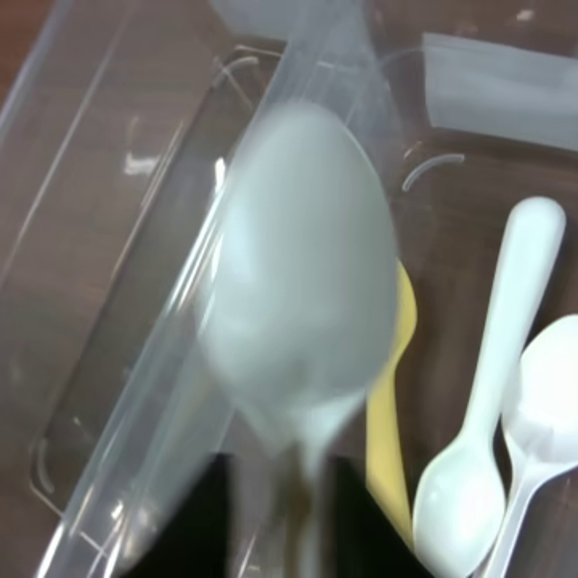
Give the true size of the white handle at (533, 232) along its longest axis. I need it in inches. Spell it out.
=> Four inches
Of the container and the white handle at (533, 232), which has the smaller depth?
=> The white handle
